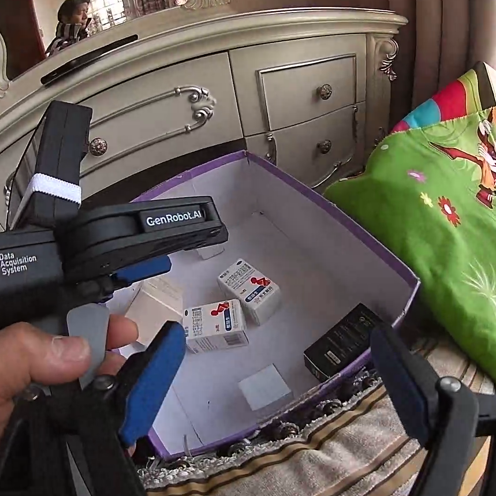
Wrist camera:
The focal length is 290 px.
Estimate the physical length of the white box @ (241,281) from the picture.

It's 75 mm long.

